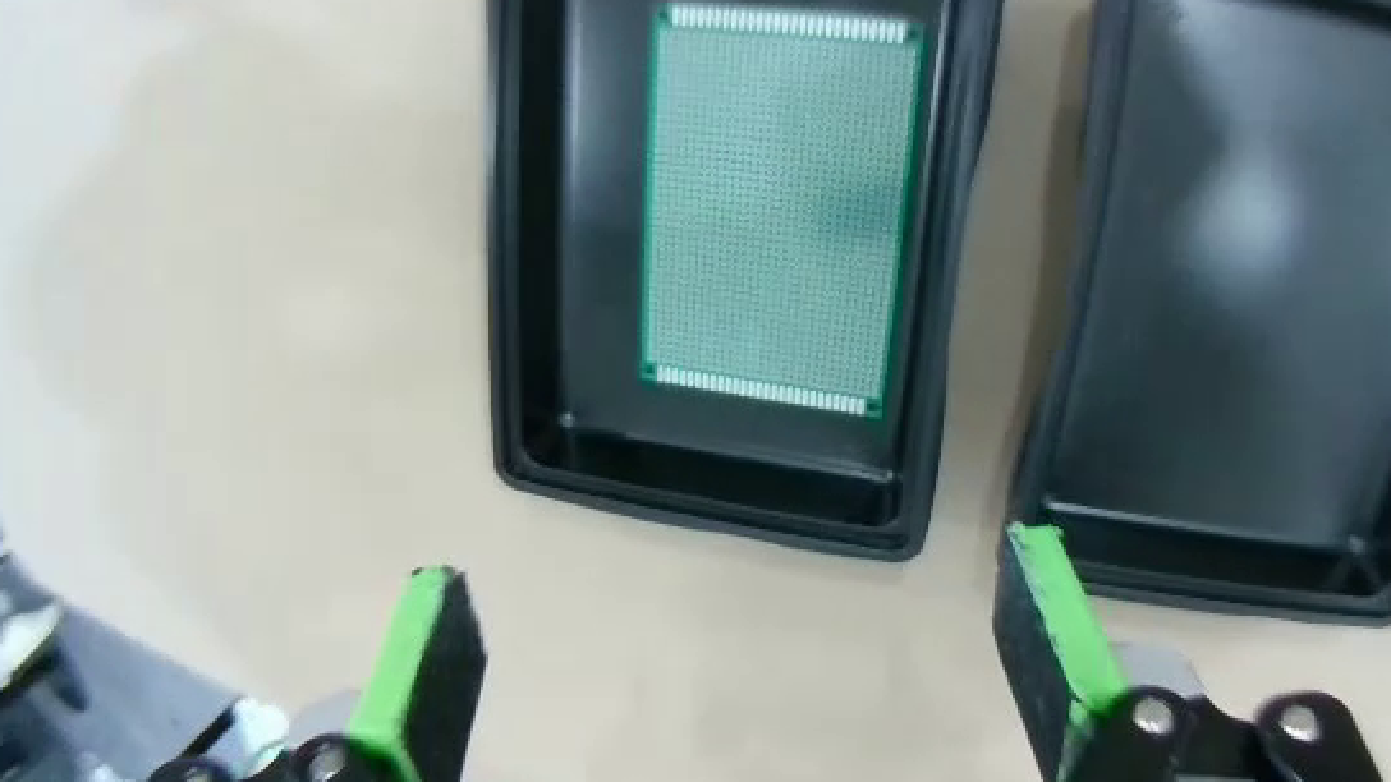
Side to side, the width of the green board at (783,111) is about 3.1 in.
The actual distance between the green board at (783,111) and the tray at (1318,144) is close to 6.1 in.
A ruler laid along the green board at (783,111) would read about 4.7 in.
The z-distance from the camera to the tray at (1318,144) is 9.1 in.
